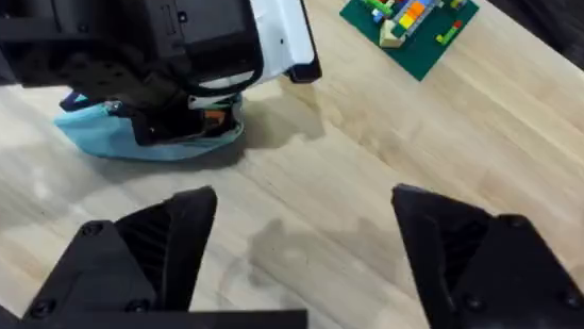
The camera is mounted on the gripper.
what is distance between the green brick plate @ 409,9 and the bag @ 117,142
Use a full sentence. Between the green brick plate @ 409,9 and the bag @ 117,142, the distance is 0.419 m.
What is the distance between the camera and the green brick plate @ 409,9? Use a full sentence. In this image, the depth of the green brick plate @ 409,9 is roughly 0.523 m.
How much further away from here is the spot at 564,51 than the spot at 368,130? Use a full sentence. Along the optical axis, the spot at 564,51 is offset behind the spot at 368,130 by 0.978 m.
